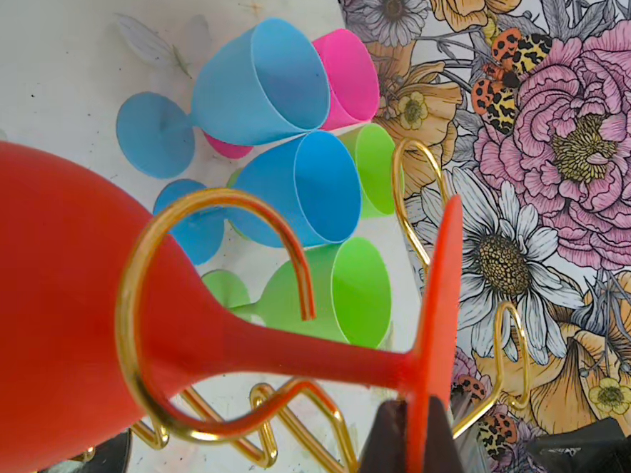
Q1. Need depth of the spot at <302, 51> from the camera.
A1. About 0.387 m from the camera.

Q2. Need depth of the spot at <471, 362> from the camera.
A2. About 0.874 m from the camera.

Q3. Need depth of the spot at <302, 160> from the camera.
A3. About 0.411 m from the camera.

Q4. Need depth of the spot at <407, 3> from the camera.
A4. About 0.749 m from the camera.

